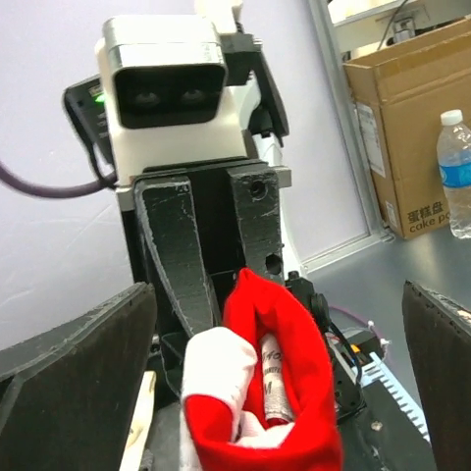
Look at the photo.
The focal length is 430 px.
- What's the z-distance of the red cloth near (263, 311) from the camera? Give it in centimeters. A rough figure will do.
- 15 centimetres
